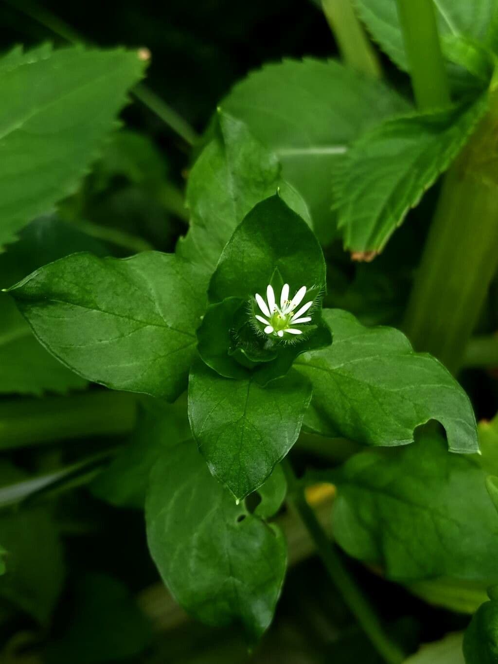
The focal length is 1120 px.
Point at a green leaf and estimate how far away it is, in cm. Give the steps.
Position in the image: (118, 318)
Edges: (9, 291), (194, 336)
Apparent size = √((194 - 9)² + (336 - 291)²) = 190 px
Physical size ≈ 2.2 cm
Depth = focal length × physical size / apparent size = 1120 × 2.2 / 190 = 13.0 cm
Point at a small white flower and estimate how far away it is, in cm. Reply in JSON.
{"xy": [283, 311], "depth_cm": 13.2}
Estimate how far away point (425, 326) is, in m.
0.17
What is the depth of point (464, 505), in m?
0.14
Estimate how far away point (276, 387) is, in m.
0.13
